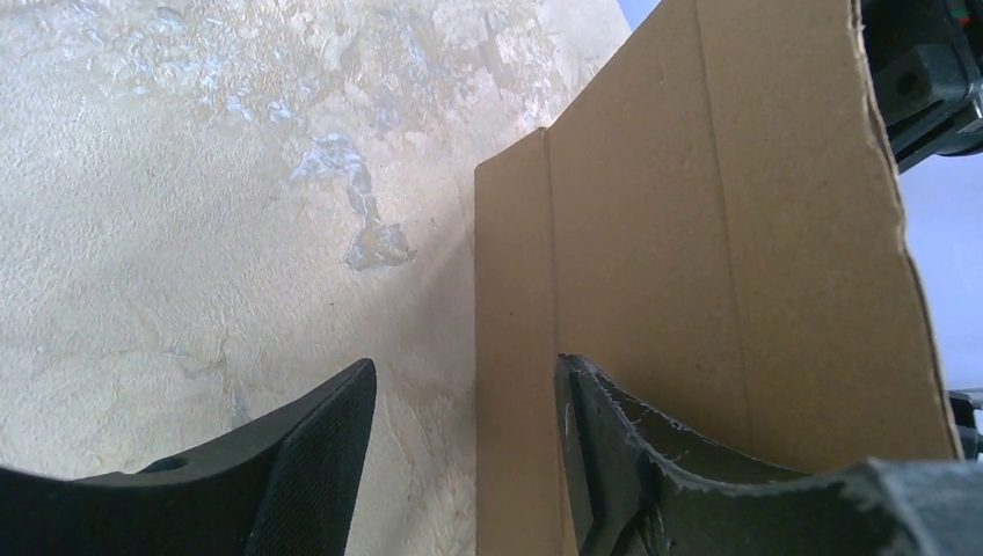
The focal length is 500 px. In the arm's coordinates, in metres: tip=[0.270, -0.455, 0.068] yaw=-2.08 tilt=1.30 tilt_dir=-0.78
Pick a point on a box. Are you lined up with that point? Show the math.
Box: at (691, 251)
Where the gripper would land if it went straight down: (370, 383)
Error right in the picture ≈ 0.026 m
Error up in the picture ≈ 0.027 m
Picture right, in the arm's axes = (cos(yaw), sin(yaw)) = (cos(-2.08), sin(-2.08)) = (-0.487, -0.873)
Picture up, in the arm's axes = (-sin(yaw), cos(yaw)) = (0.873, -0.487)
Move = error right * picture right + error up * picture up = 0.026 * (-0.487, -0.873) + 0.027 * (0.873, -0.487) = (0.011, -0.036) m
New position = tip + move = (0.270, -0.455) + (0.011, -0.036) = (0.281, -0.491) m
Distance to move = sqrt(0.011^2 + (-0.036)^2) = 0.038 m
Lined up (within 0.02 m)? 0.038 >= 0.02, so no
